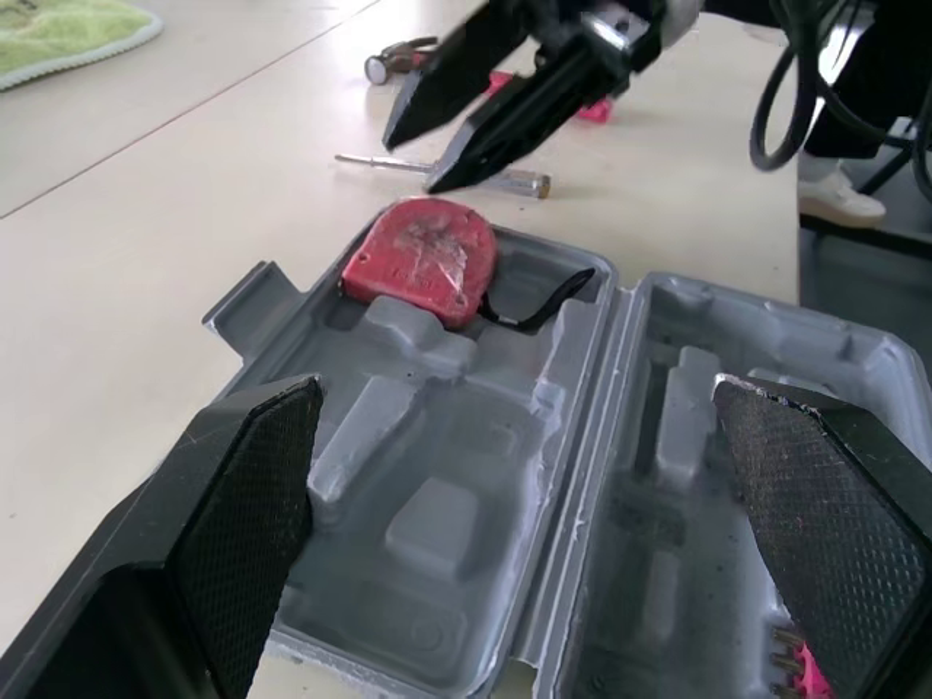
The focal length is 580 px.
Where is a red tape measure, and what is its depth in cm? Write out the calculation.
Location: (420, 261)
Edge pixels: (364, 238), (490, 276)
Span in the image = sqrt((490 - 364)^2 + (276 - 238)^2) = 132 px
True span ≈ 5.9 cm
Depth = focal length * true span / span in the image = 580 * 5.9 / 132 = 25.9 cm
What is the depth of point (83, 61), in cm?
40.4
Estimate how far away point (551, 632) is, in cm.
15.2
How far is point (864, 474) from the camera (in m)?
0.065
